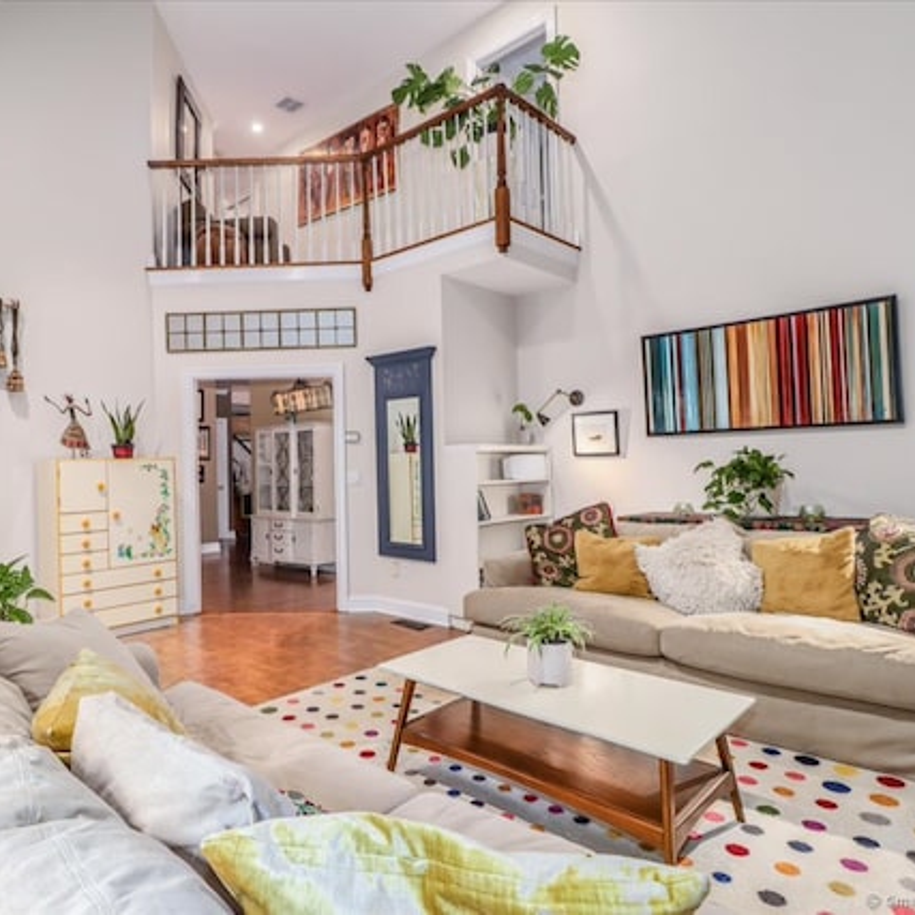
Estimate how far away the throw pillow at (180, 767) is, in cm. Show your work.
Edges: (83, 697), (292, 814)
True size ≈ 35.7 cm
Size in the image = √((292 − 83)² + (814 − 697)²) = 240 px
Focal length ≈ 630 px
Depth = focal length × true size / size in the image = 630 × 35.7 / 240 = 93.7 cm
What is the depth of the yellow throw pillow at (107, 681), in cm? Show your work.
Edges: (31, 725), (183, 726)
True size ≈ 30.3 cm
Size in the image = √((183 − 31)² + (726 − 725)²) = 152 px
Depth = focal length × true size / size in the image = 630 × 30.3 / 152 = 125.6 cm
